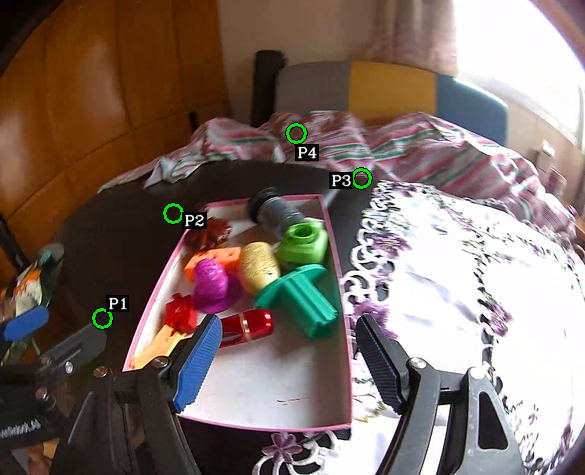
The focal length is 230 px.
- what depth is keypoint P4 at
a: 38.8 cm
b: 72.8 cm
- b
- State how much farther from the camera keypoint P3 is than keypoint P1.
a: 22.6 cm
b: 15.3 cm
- a
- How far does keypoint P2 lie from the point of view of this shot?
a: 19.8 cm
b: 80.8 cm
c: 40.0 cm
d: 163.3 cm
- c
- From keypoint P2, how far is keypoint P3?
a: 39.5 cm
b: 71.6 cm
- a
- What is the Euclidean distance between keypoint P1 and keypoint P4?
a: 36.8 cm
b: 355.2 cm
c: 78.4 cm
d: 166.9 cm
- c
